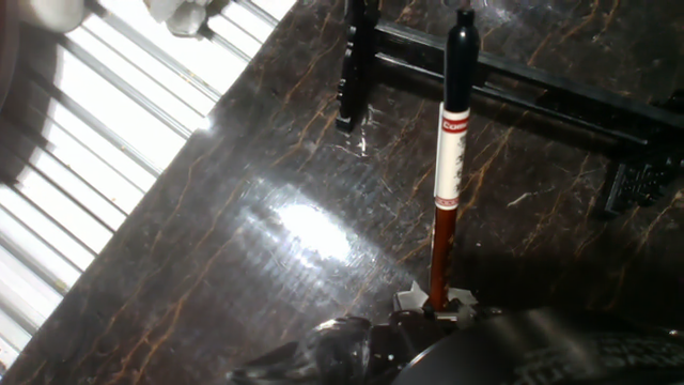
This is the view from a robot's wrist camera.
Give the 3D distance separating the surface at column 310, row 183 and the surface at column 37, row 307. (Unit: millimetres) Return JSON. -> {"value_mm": 273}
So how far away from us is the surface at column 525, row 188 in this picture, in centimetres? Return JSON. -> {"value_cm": 43.5}
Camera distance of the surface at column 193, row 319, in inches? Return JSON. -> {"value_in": 17.1}
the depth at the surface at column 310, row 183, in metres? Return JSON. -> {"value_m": 0.444}
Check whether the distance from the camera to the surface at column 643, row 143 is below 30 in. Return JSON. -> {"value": true}
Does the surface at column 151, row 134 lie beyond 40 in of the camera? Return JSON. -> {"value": false}
